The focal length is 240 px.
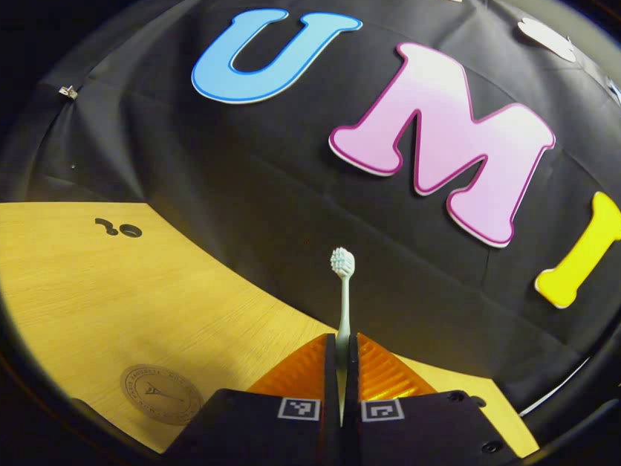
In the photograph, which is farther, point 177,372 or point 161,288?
point 161,288

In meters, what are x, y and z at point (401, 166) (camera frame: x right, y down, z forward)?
(0.136, -0.117, 0.329)

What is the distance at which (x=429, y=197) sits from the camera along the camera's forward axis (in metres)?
0.332

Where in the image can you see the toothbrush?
(342, 293)

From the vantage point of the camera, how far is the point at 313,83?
12.69 inches

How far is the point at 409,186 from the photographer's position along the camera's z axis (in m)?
0.336

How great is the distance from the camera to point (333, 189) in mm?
373

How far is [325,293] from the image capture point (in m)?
0.445

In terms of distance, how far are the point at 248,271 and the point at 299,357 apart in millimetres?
420

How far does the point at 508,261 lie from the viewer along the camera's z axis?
318mm

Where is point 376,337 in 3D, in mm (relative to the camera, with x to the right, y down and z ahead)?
(131, 247, 436)

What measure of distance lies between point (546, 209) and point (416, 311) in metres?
0.344

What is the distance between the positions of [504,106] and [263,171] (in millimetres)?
455

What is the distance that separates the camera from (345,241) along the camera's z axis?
0.396m

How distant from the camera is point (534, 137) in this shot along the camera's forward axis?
24.4cm

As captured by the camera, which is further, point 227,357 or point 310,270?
point 310,270

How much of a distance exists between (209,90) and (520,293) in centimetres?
77.9

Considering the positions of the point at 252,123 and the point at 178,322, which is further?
the point at 252,123
